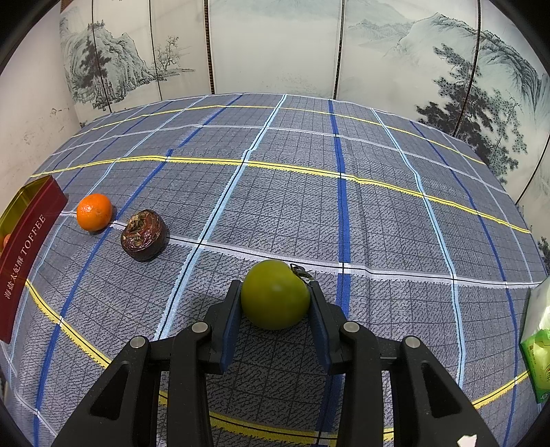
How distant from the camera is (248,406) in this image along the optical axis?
8.3cm

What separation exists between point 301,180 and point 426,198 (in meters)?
0.145

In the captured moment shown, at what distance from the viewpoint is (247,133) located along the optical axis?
10.59 inches

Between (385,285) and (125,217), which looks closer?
(385,285)

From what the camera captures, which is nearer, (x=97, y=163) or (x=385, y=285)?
(x=385, y=285)

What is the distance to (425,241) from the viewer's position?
0.149 m

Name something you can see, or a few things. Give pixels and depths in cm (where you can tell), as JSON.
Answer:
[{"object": "loose mandarin", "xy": [94, 211], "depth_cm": 14.2}, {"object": "green tomato", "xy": [275, 294], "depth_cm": 9.3}, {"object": "painted folding screen", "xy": [275, 45]}, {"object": "plaid tablecloth", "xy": [378, 213], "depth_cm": 17.0}, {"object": "green packet", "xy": [538, 351]}, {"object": "brown wrinkled fruit", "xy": [143, 235], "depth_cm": 13.1}]

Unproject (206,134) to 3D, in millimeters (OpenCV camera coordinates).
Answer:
(-94, -143, 274)

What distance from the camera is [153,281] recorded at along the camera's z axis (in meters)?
0.130

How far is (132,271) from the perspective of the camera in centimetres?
13.3

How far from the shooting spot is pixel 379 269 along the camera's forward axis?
5.29 inches

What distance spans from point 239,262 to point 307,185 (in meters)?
0.100

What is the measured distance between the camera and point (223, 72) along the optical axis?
64.6 centimetres

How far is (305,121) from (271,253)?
252 millimetres

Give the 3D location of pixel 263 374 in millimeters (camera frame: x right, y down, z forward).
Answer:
(-4, 76, 95)

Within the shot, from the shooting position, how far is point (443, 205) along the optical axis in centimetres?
18.1

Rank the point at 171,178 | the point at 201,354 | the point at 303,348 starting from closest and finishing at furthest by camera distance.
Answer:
the point at 201,354 < the point at 303,348 < the point at 171,178

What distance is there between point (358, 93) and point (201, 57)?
2.124 ft
